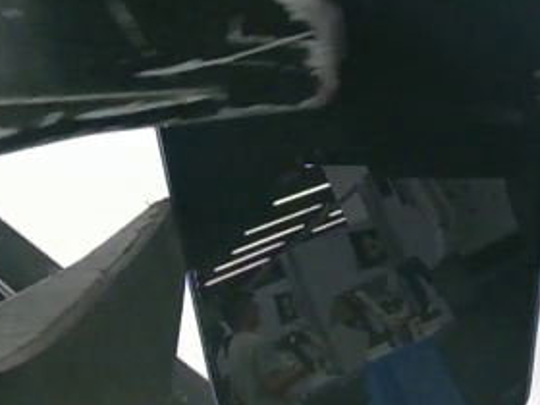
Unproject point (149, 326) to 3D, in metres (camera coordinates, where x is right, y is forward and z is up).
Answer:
(-0.018, 0.122, -0.019)

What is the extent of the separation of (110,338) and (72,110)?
0.106 ft

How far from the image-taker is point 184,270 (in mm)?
144

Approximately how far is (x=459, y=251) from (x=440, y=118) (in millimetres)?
29

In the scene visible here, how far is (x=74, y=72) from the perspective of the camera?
0.290 ft

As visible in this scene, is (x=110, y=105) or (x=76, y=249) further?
(x=76, y=249)

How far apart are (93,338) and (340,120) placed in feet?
0.179

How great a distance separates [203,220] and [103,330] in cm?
4.6

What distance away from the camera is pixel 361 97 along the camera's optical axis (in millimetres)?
126

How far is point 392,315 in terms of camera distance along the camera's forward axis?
151 mm

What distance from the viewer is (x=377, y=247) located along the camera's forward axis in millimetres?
143

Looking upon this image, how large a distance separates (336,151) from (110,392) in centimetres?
5.4

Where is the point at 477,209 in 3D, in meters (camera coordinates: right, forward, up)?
(0.038, 0.135, -0.001)

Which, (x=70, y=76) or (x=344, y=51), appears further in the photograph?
(x=344, y=51)

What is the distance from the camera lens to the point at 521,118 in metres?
0.123

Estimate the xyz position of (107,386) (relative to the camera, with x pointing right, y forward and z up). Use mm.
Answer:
(-21, 105, -24)

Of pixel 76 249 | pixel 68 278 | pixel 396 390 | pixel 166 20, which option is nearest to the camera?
pixel 166 20

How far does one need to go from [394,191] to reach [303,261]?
0.93 inches

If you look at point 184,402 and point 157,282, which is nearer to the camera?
point 157,282

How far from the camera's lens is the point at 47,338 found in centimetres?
8.9

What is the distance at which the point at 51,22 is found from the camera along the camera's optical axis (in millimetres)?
85

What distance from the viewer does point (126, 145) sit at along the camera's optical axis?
40.8 centimetres

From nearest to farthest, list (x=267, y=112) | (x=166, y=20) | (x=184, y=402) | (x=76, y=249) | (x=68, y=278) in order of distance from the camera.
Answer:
(x=166, y=20)
(x=68, y=278)
(x=267, y=112)
(x=184, y=402)
(x=76, y=249)
